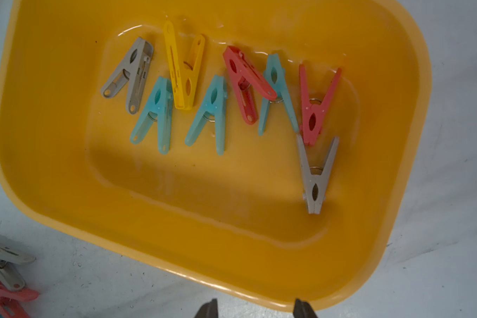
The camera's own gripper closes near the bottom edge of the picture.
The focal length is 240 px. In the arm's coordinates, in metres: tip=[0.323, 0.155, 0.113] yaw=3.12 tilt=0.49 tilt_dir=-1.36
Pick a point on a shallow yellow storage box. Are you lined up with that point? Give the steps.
Shallow yellow storage box: at (47, 196)
Going straight down, the gripper lands at: (270, 263)
Gap right in the picture ≈ -0.165 m
Gap up in the picture ≈ 0.038 m
Picture right, in the arm's axes = (cos(yaw), sin(yaw)) = (cos(3.12), sin(3.12)) = (-1.000, 0.022)
Picture up, in the arm's axes = (-sin(yaw), cos(yaw)) = (-0.022, -1.000)
Move = gap right × picture right + gap up × picture up = -0.165 × (-1.000, 0.022) + 0.038 × (-0.022, -1.000) = (0.164, -0.042) m
Goal = tip + move = (0.323, 0.155) + (0.164, -0.042) = (0.487, 0.113) m
Distance to move = √(0.164² + (-0.042)²) = 0.169 m
Lined up (within 0.02 m)? 0.169 ≥ 0.02, so no
